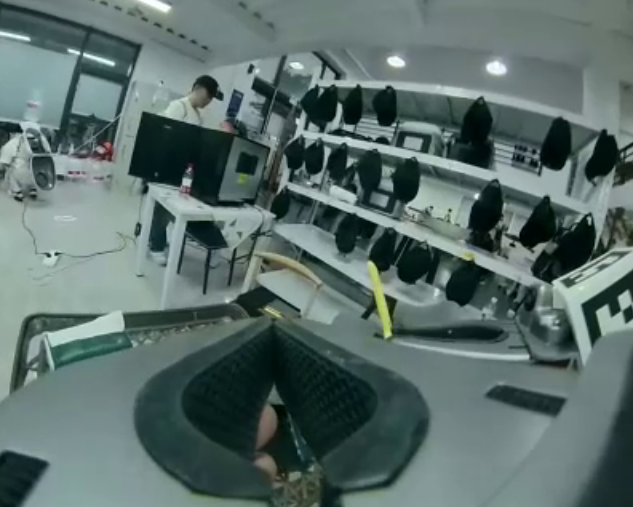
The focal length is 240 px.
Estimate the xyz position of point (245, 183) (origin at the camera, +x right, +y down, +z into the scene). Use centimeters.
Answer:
(-47.3, -46.9, 151.9)

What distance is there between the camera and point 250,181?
1558 millimetres

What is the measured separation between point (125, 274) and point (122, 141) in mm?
2601

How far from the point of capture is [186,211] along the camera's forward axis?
3.874 ft

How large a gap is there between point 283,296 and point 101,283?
1.362 m

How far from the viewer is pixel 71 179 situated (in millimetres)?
2402

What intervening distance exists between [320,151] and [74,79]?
418.6 cm

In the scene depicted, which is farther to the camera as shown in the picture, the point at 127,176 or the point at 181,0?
the point at 127,176

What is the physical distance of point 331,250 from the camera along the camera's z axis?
1.806 metres

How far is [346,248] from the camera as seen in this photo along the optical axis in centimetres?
154.2

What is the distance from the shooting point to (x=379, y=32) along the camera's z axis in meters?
1.800

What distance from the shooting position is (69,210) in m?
1.813

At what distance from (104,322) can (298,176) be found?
5.312 feet

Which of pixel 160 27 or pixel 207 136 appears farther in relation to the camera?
pixel 160 27

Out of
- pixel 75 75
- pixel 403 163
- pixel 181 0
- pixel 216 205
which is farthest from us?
pixel 75 75

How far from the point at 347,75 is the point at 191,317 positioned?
8212 mm

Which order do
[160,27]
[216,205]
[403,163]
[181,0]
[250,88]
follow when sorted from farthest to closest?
[250,88]
[160,27]
[181,0]
[216,205]
[403,163]

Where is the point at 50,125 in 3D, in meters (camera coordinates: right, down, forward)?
(-4.072, -1.804, 1.962)

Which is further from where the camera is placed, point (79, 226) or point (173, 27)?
point (173, 27)

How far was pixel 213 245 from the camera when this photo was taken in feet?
5.547

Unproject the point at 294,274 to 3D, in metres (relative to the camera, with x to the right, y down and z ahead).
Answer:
(-0.200, 0.200, 2.308)

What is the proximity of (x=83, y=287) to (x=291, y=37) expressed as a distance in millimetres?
3466

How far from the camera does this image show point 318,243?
6.131 ft
